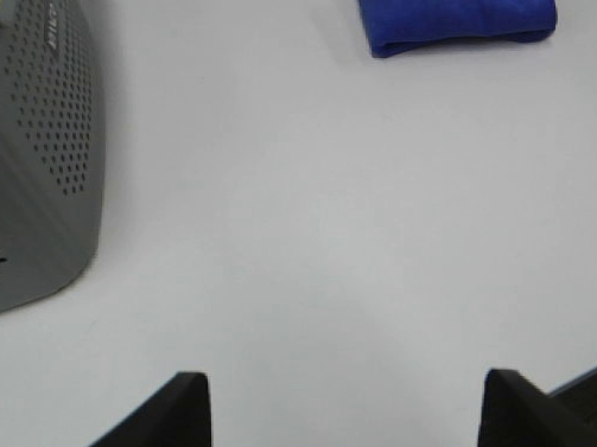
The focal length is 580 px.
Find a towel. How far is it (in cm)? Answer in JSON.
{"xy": [459, 24], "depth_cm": 51.4}
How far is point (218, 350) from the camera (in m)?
0.388
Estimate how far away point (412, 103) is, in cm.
50.1
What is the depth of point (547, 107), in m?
0.490
